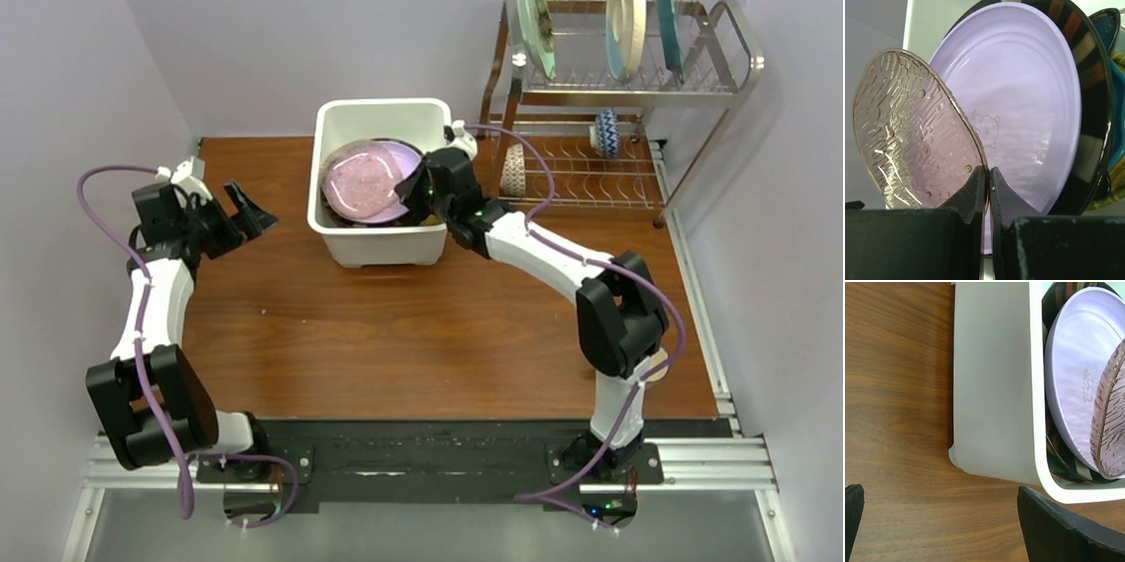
Prompt: How far back from the lens is the bin at pixel [994, 383]?
Response: 259 millimeters.

Prompt: Could you tell me how far to the left or right the bin at pixel [994, 383] is from the fingers?
Response: 48 millimeters to the right.

